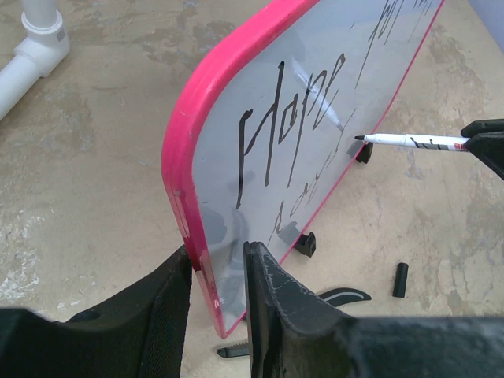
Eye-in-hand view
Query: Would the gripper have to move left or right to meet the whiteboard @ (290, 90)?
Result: Right
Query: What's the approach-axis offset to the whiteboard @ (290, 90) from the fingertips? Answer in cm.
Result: About 1.7cm
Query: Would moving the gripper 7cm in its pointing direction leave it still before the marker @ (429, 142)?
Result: Yes
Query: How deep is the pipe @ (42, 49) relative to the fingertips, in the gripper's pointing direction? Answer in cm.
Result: About 22.9cm
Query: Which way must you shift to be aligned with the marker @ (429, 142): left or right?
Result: Right
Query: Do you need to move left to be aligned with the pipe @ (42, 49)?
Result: Yes
